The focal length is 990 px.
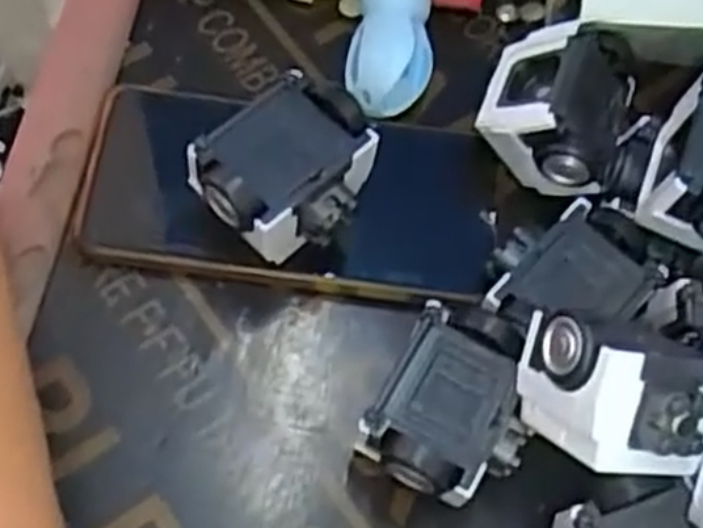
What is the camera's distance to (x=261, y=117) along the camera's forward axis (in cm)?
35.5

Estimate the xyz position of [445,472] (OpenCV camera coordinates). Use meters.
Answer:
(0.030, 0.066, 0.316)

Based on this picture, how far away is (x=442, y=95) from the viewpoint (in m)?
0.433

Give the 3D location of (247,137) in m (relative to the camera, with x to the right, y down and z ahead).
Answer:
(-0.037, -0.044, 0.348)

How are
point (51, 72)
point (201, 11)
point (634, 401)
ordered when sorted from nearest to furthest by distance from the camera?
1. point (634, 401)
2. point (201, 11)
3. point (51, 72)

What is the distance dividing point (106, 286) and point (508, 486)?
167 millimetres

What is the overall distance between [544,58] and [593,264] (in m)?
0.088

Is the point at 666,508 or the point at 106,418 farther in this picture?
the point at 106,418

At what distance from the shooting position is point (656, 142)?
0.369 meters

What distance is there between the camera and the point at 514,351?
1.103 ft

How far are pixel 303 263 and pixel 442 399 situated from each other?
8.2 centimetres

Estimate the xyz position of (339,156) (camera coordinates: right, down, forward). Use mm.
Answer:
(-4, -38, 349)

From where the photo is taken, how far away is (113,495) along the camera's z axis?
0.344m

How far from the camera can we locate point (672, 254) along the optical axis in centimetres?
36.6

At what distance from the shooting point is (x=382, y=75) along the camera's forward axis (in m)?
0.403

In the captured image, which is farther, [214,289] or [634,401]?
[214,289]

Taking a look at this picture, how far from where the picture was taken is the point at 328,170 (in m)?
0.347

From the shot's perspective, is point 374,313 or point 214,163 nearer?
point 214,163

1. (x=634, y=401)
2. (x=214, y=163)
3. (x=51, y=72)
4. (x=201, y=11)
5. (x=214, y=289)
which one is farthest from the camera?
(x=51, y=72)

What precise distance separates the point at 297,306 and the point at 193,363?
46 mm

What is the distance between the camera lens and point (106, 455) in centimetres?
35.1

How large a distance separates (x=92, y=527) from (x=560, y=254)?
190 mm
